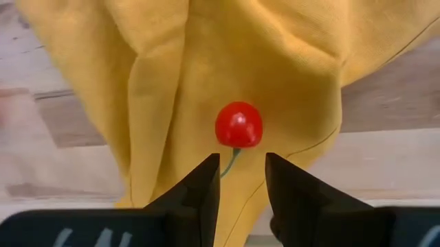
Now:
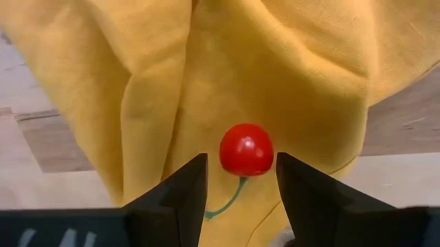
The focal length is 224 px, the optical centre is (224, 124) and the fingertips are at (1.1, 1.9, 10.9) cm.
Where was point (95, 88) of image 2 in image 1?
[105, 69]
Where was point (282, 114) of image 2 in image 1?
[270, 92]
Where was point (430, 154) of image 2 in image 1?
[404, 131]
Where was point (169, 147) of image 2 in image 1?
[170, 121]
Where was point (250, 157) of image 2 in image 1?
[242, 131]
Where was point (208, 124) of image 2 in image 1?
[205, 100]
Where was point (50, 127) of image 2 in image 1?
[63, 105]
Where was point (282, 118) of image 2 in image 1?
[270, 95]
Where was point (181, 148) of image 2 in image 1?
[181, 122]
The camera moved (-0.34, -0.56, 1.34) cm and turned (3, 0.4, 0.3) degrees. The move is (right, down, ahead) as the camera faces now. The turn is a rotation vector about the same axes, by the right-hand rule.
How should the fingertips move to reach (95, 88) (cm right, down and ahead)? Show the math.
Match in image 1: (105, 69)
Lens distortion: small
Without the rotation = (105, 69) rotated by (-3, -0.4, -0.3) degrees = (104, 82)
Parallax in x = 104 - 95 = 9 px, too small to triangulate
Depth by eye: about 9.4 cm
Right of the camera = (x - centre x) * depth / focal length = (95 - 224) * 9.4 / 224 = -5.4 cm
Down from the camera = (y - centre y) * depth / focal length = (88 - 124) * 9.4 / 224 = -1.5 cm
From the fingertips = (right, down, depth) - fingertips = (-5.4, -1.5, 9.4) - (1.1, 1.9, 10.9) = (-6.5, -3.4, -1.5) cm
Would closing now pinch that exact spot? no
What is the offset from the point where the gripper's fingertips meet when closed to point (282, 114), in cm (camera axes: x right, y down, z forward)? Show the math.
Match in image 1: (270, 92)
Lens distortion: small
Without the rotation = (270, 92) rotated by (-3, -0.4, -0.3) degrees = (268, 104)
Parallax in x = 268 - 282 = -14 px
Pixels from centre = 268 - 224 = 44 px
Depth = (focal length * move right - pixels from centre * move ahead) / parallax = (224 * (-0.34) - 44 * 1.34) / (-14) = (-76.16 - 58.96) / (-14) = -135.12 / (-14) = 9.7 cm
Right of the camera = (x - centre x) * depth / focal length = (282 - 224) * 9.7 / 224 = 2.5 cm
Down from the camera = (y - centre y) * depth / focal length = (114 - 124) * 9.7 / 224 = -0.4 cm
From the fingertips = (right, down, depth) - fingertips = (2.5, -0.4, 9.7) - (1.1, 1.9, 10.9) = (1.4, -2.3, -1.2) cm
Would closing now pinch that exact spot? no
